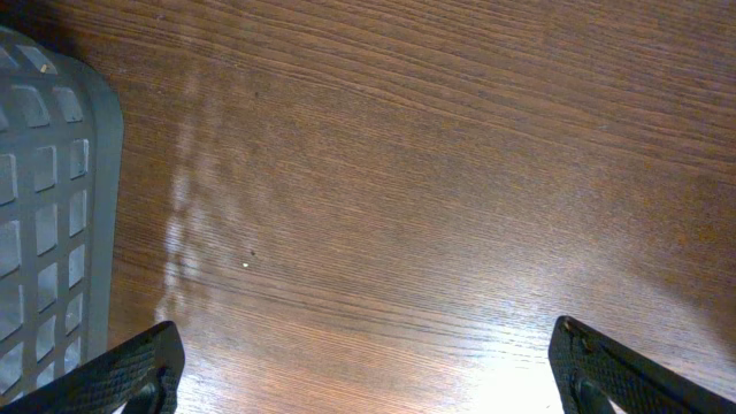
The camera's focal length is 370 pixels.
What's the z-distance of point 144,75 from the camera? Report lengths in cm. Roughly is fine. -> Estimated at 24 cm.
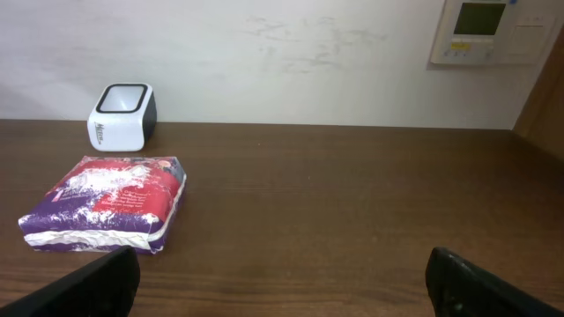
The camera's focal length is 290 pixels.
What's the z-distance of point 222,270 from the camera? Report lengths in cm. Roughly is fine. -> Estimated at 29 cm.
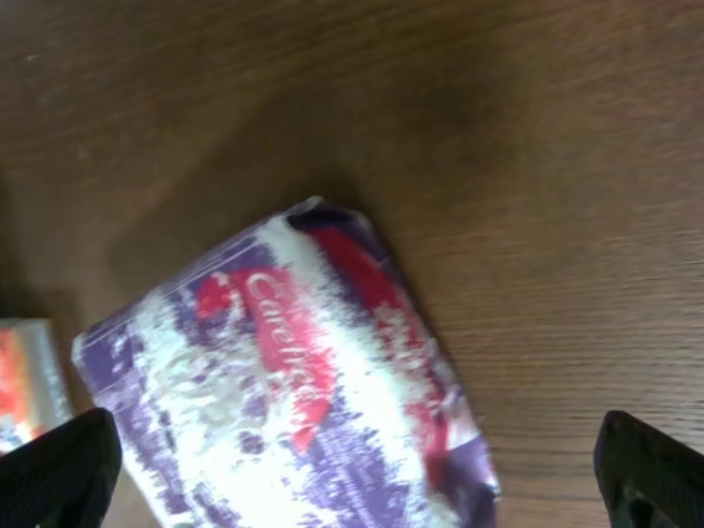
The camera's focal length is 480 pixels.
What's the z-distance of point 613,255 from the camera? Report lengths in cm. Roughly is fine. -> Estimated at 15 cm.
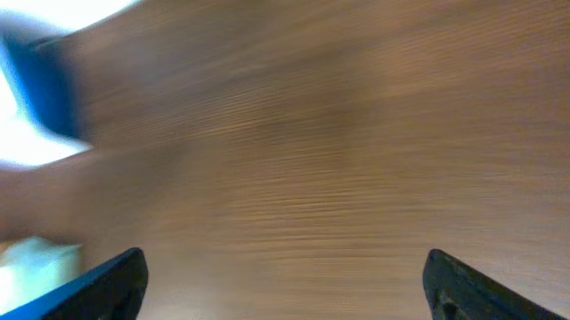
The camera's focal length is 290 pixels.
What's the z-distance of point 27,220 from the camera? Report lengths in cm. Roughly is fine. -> Estimated at 35 cm.
